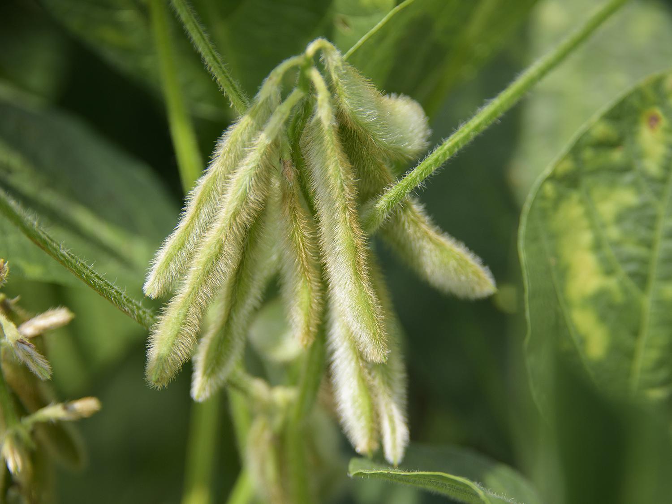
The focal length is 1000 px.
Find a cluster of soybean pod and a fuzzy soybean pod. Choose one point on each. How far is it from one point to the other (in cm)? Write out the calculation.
Cluster of soybean pod: pixel (306, 241), depth ≈ 14.1 cm
Fuzzy soybean pod: pixel (217, 252), depth ≈ 13.4 cm
Difference in the image plane ≈ 1.2 cm
Depth difference = 14.1 - 13.4 = 0.7 cm
Distance = sqrt(difference in the image plane^2 + depth difference^2) = sqrt(1.2^2 + 0.7^2) = 1.4 cm
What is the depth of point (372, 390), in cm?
14.9
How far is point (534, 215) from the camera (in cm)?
16.7
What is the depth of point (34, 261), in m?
0.171
